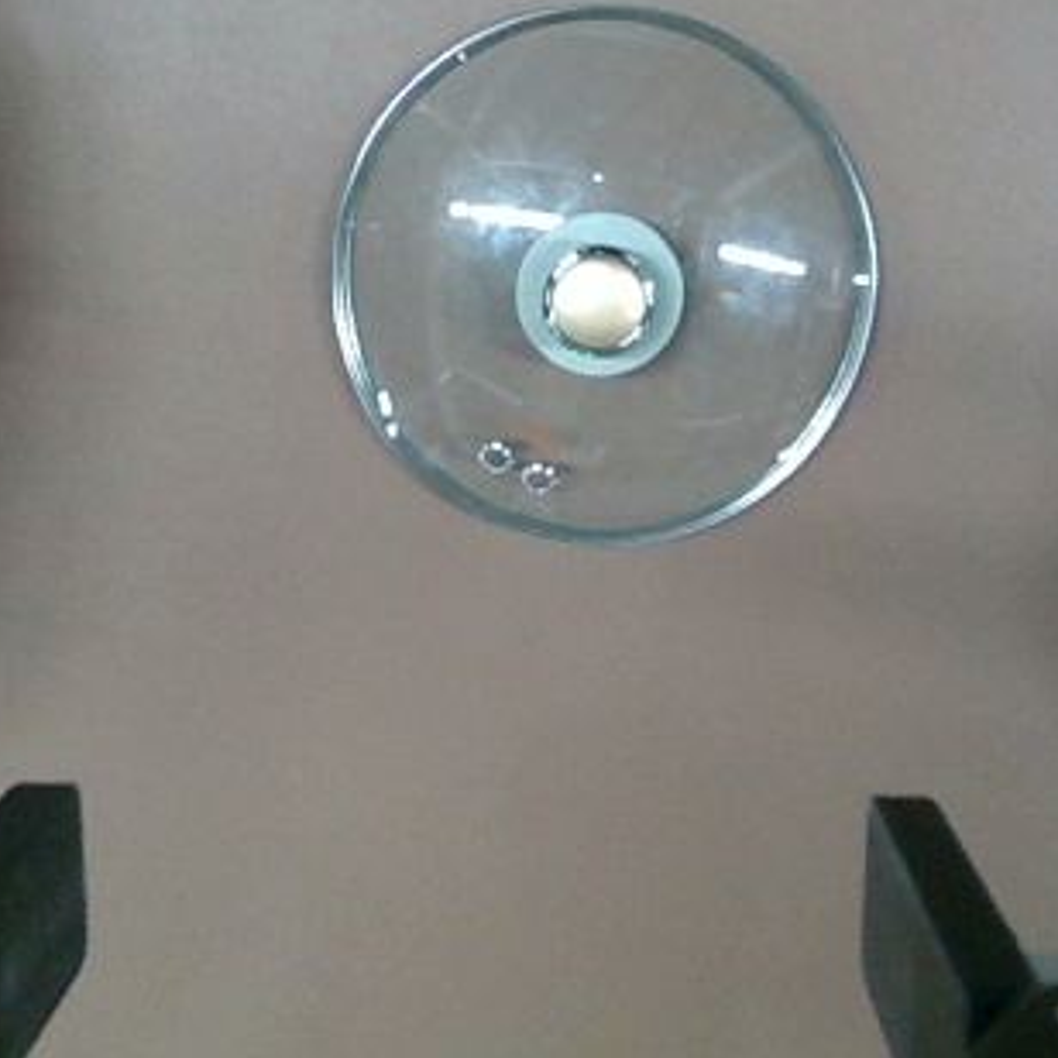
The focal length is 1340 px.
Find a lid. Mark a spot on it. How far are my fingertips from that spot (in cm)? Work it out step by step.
Where the fingertips would meet: pixel (476, 868), depth ≈ 16.4 cm
Lid: pixel (606, 273), depth ≈ 53.5 cm
Forward = object depth − fingertip depth = 53.5 − 16.4 = 37.1 cm
Right of the fingertips ≈ 2.9 cm
Down from the fingertips ≈ -9.9 cm
Distance = √(forward² + right² + down²) = √(37.1² + 2.9² + (-9.9)²) = 38.5 cm
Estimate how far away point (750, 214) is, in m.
0.587
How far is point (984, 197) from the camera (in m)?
0.583
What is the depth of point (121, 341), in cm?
60.9
